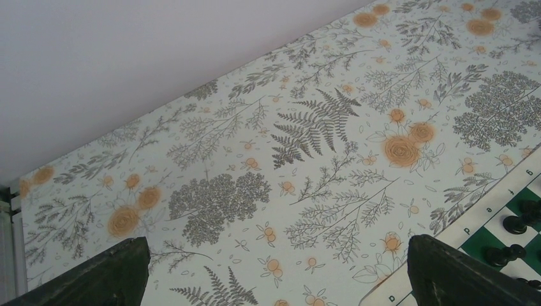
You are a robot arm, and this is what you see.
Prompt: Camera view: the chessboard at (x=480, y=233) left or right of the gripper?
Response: Pretty sure it's right.

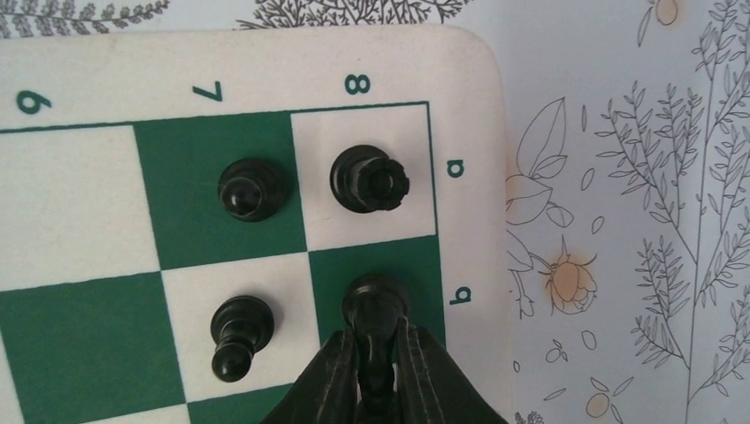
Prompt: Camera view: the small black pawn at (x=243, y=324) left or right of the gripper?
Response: Pretty sure it's left.

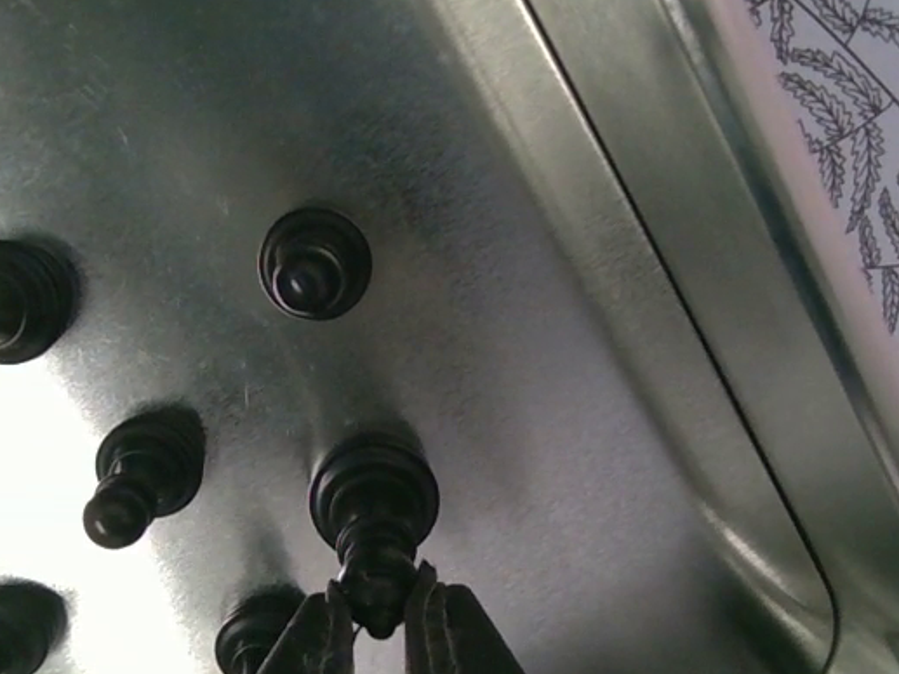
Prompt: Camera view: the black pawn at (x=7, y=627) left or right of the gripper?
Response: Pretty sure it's left.

